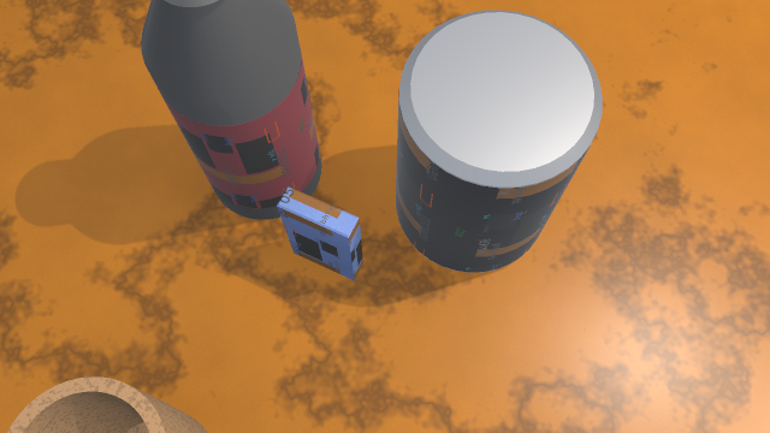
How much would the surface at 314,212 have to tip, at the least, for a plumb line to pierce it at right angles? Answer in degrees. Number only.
1
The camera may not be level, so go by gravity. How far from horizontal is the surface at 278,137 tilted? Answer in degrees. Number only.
90
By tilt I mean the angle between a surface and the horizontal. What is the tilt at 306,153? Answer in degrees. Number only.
90
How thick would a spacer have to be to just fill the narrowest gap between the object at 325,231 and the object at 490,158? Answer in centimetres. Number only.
2.4
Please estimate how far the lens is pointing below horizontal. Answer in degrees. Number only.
69
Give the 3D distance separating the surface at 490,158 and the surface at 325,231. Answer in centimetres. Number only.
8.1
